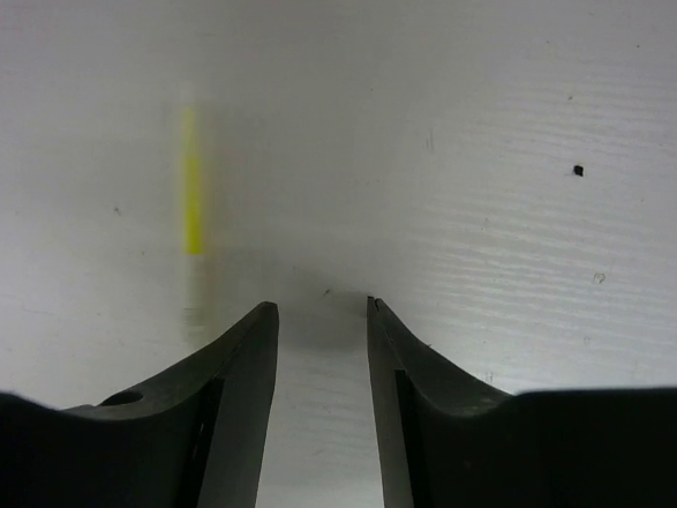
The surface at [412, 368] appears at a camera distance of 3 inches.
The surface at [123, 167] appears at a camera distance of 6 inches.
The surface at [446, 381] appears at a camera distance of 3 inches.
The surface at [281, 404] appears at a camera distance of 6 inches.
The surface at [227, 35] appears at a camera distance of 5 inches.
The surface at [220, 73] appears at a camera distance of 5 inches.
